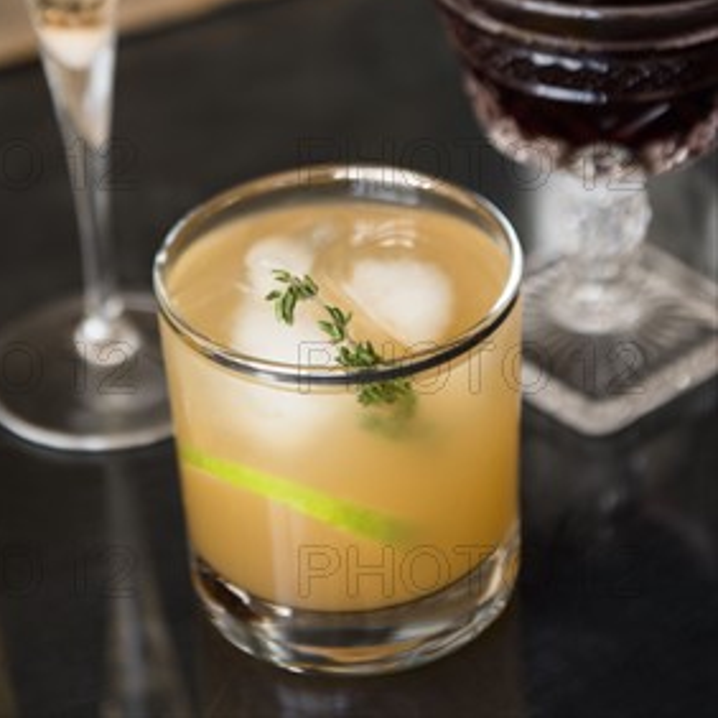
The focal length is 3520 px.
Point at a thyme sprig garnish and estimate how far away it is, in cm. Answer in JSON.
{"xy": [342, 342], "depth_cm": 76.9}
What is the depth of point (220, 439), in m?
0.77
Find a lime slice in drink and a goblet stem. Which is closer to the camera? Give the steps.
Lime slice in drink: pixel (304, 497), depth ≈ 76.8 cm
Goblet stem: pixel (599, 253), depth ≈ 90.3 cm
Compare the depths: 76.8 < 90.3
Closer to the camera: lime slice in drink
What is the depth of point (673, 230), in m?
0.95
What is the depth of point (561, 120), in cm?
85.8
